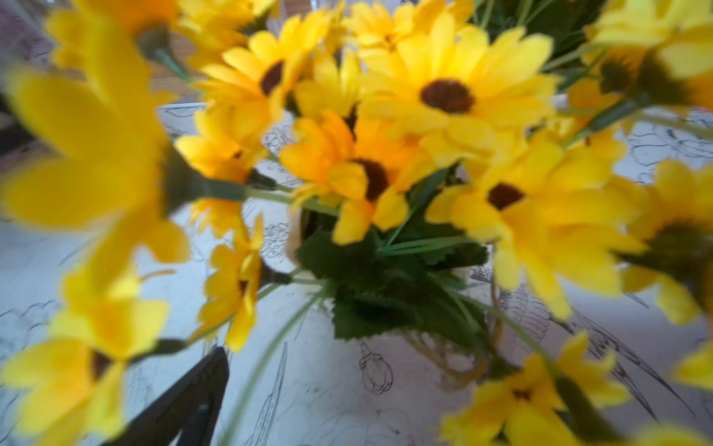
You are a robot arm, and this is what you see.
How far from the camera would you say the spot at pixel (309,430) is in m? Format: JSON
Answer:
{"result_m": 0.149}
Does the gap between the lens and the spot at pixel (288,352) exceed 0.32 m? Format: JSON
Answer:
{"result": false}
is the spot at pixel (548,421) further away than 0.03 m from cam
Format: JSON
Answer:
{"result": true}
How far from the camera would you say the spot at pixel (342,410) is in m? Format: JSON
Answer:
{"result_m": 0.152}
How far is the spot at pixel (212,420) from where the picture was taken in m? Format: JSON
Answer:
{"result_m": 0.085}
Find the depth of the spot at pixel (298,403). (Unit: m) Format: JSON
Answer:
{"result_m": 0.154}
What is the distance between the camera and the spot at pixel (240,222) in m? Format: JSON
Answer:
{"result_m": 0.084}
